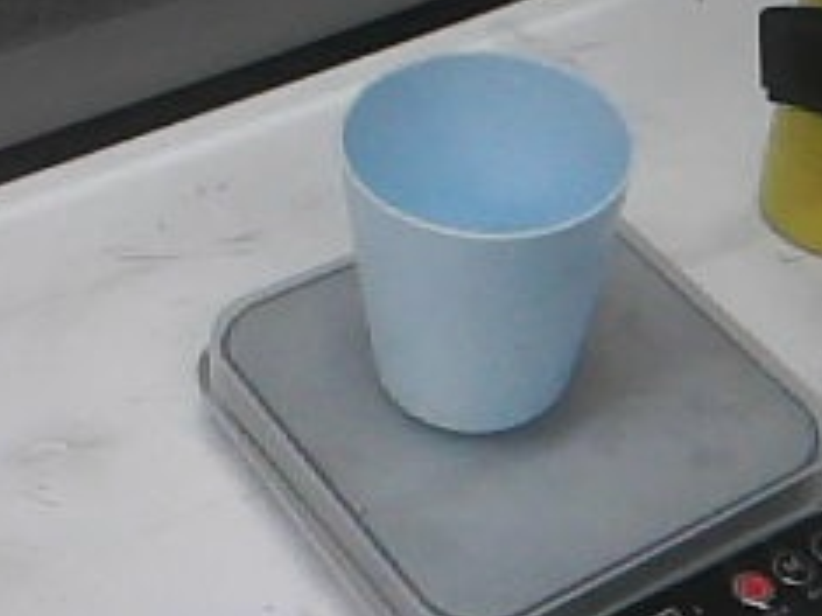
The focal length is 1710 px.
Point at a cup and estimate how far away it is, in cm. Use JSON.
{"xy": [484, 162], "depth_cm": 46.4}
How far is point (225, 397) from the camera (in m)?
0.501
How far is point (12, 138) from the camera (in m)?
0.603
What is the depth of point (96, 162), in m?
0.614
